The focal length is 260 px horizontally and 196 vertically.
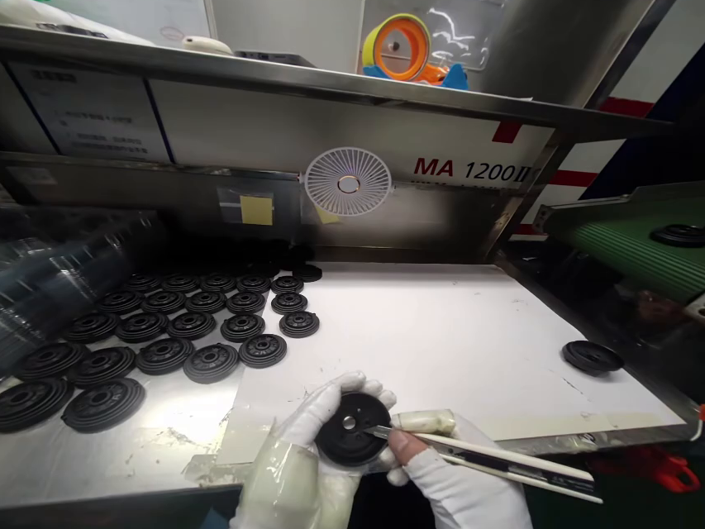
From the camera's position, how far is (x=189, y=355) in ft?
1.103

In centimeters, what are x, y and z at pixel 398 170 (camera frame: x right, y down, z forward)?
(11.3, -30.8, 64.5)

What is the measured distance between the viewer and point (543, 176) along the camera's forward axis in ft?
1.895

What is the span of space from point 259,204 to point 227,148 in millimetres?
246

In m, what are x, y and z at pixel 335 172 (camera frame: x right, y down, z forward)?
(-0.028, -0.203, 0.435)

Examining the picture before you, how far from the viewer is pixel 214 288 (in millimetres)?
477

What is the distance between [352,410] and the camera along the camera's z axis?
242mm

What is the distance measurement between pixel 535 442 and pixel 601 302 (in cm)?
77.7

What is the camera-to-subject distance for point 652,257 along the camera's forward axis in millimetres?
382

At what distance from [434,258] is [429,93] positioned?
3.204 feet

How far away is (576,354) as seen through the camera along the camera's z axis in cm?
39.3

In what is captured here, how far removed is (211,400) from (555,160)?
81.8 centimetres

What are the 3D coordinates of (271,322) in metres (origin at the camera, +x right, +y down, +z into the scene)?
(-0.133, 0.126, 0.424)

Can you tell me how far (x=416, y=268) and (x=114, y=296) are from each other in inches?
22.90

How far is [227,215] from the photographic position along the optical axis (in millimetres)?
612

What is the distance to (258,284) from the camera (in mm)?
499

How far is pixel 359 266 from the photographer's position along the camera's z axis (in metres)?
0.616

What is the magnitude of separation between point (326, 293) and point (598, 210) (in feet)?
2.310
